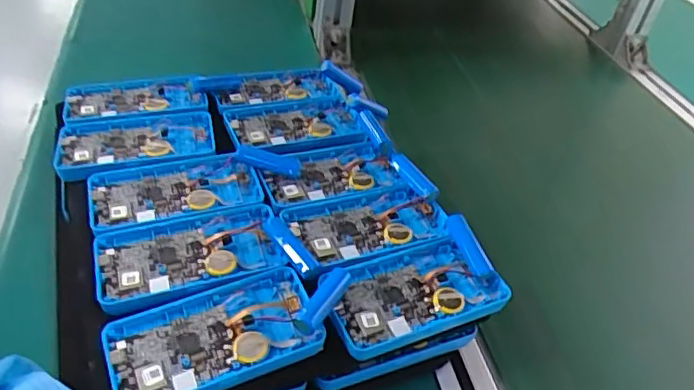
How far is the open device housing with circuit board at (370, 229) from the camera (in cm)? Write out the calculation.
Opposite edges: (284, 248), (435, 200)
True size ≈ 11.8 cm
Apparent size = √((435 − 284)² + (248 − 200)²) = 158 px
Focal length ≈ 590 px
Depth = focal length × true size / apparent size = 590 × 11.8 / 158 = 44.1 cm
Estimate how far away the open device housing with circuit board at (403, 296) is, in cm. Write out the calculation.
Opposite edges: (337, 332), (487, 256)
True size ≈ 11.4 cm
Apparent size = √((487 − 337)² + (332 − 256)²) = 168 px
Depth = focal length × true size / apparent size = 590 × 11.4 / 168 = 40.0 cm
